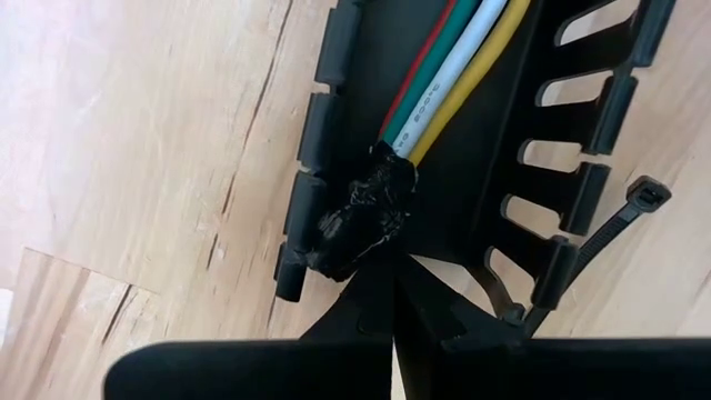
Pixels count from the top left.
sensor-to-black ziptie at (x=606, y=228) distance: 10.2 cm
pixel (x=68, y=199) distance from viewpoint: 10.7 cm
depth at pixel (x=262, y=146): 10.5 cm
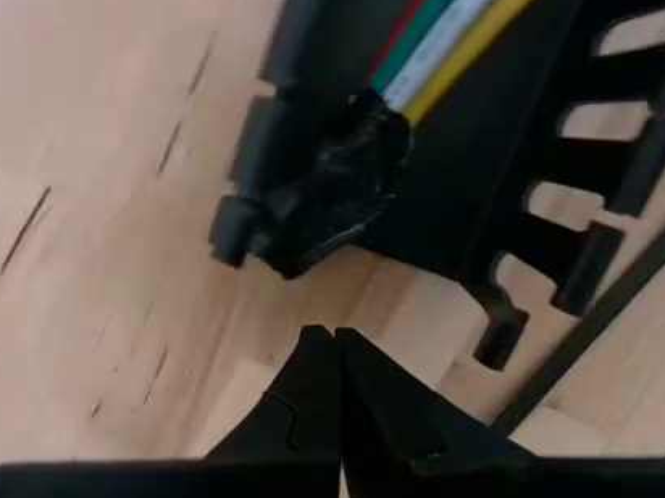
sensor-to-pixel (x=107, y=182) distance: 11.0 cm
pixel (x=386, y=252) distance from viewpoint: 11.3 cm
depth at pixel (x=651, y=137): 7.9 cm
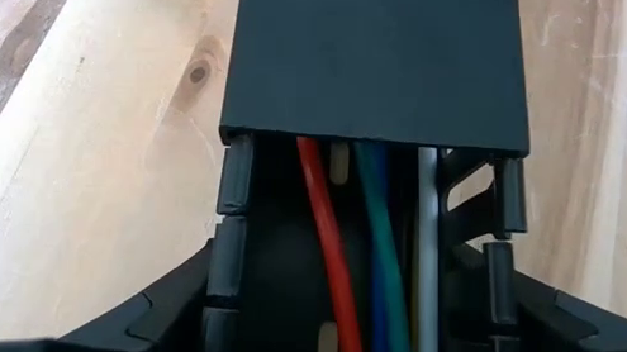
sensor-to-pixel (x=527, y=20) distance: 13.4 cm
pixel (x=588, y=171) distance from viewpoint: 11.9 cm
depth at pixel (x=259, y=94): 6.9 cm
